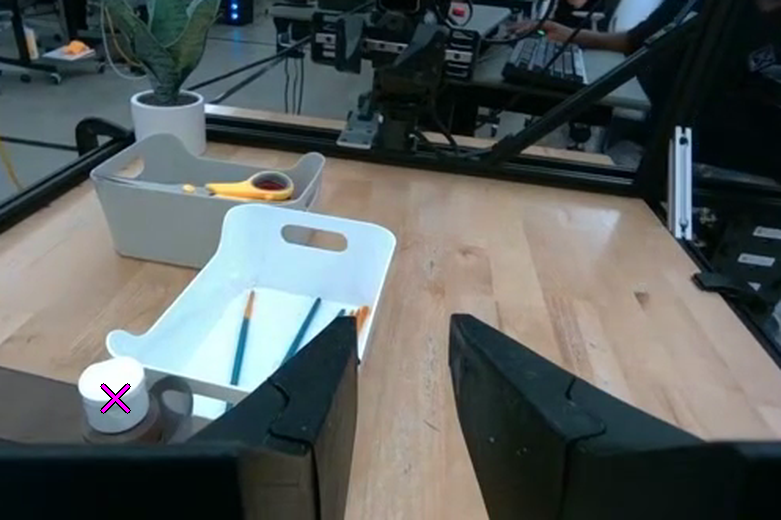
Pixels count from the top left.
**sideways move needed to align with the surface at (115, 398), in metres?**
About 0.111 m left.

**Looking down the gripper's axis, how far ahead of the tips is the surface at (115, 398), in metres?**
Approx. 0.083 m.

